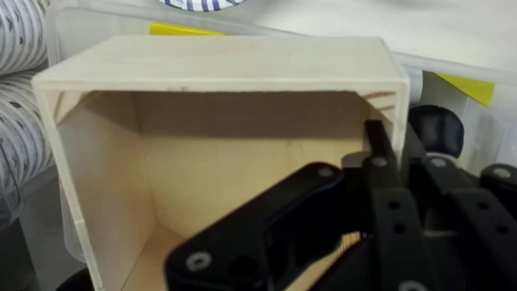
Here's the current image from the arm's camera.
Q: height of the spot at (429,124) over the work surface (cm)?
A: 5.0 centimetres.
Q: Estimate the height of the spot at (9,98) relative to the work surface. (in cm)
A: 5.9 centimetres.
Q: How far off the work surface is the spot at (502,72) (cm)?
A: 0.0 centimetres.
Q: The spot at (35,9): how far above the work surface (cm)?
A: 2.0 centimetres.
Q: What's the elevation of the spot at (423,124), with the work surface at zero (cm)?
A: 4.9 centimetres.
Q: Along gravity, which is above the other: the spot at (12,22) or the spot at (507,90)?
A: The spot at (12,22).
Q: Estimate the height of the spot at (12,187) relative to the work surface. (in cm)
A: 9.5 centimetres.
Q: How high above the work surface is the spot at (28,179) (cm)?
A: 7.9 centimetres.
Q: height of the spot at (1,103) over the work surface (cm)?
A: 6.8 centimetres.
